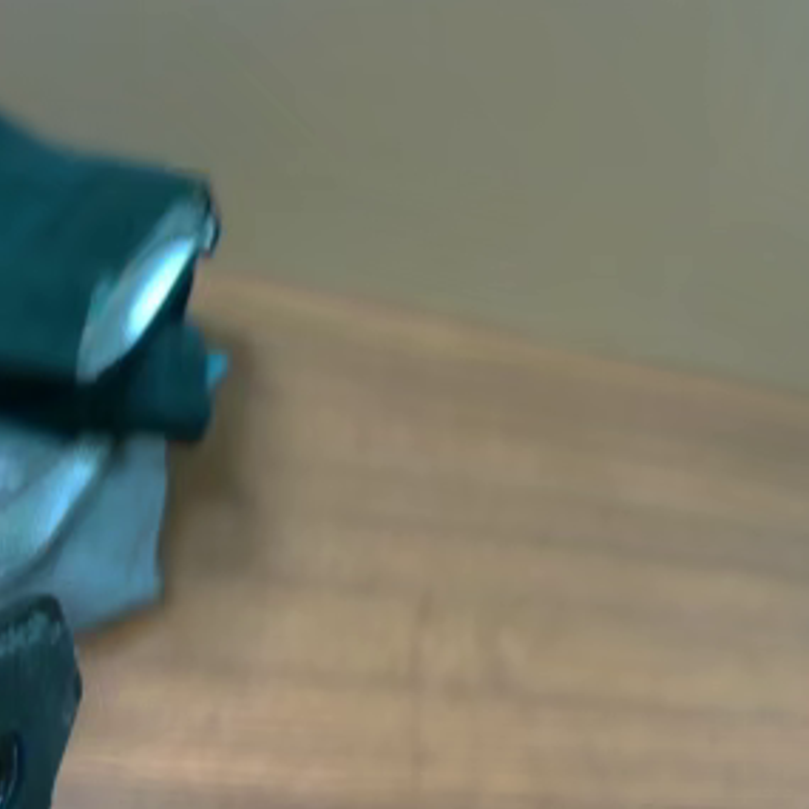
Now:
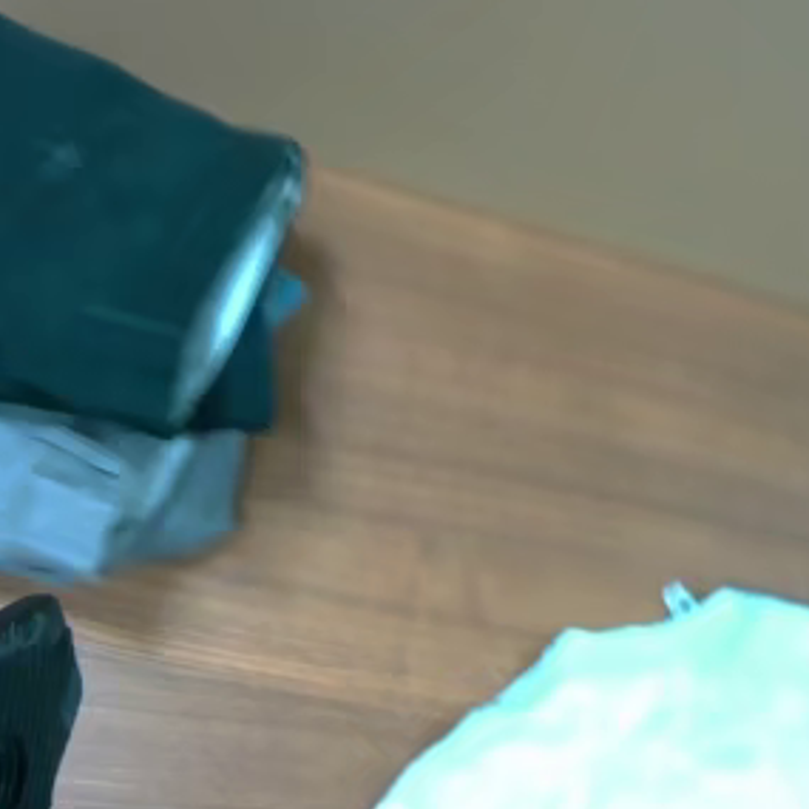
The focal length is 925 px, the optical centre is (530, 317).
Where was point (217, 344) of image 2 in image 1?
[133, 328]
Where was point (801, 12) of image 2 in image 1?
[712, 31]
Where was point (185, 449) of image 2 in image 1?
[93, 468]
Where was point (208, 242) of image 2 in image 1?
[117, 229]
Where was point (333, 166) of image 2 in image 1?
[246, 279]
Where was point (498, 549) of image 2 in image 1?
[512, 612]
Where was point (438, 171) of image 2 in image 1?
[364, 269]
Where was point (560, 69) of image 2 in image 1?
[484, 124]
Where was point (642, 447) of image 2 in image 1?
[652, 506]
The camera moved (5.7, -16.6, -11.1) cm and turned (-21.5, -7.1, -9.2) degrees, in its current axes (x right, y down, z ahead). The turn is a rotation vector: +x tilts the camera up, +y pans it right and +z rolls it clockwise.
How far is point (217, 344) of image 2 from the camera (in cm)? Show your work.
In image 1: (133, 328)
Lens distortion: small
Corrected for the turn = (133, 328) rotated by (21.5, 7.1, 9.2) degrees = (269, -85)
Shift in y = -85 - 344 = -429 px
Pixels from centre = -85 - 317 = -402 px
Depth = (focal length * move down - pixels from centre * move ahead) / shift = (925 * (-16.6) - (-402) * (-11.1)) / (-429) = (-15355 - 4462.2) / (-429) = -19817.2 / (-429) = 46.2 cm
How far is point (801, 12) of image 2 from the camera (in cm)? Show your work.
In image 1: (712, 31)
Lens distortion: small
Corrected for the turn = (712, 31) rotated by (21.5, 7.1, 9.2) degrees = (979, -389)
Shift in y = -389 - 12 = -401 px
Pixels from centre = -389 - 317 = -706 px
Depth = (focal length * move down - pixels from centre * move ahead) / shift = (925 * (-16.6) - (-706) * (-11.1)) / (-401) = (-15355 - 7836.6) / (-401) = -23191.6 / (-401) = 57.8 cm
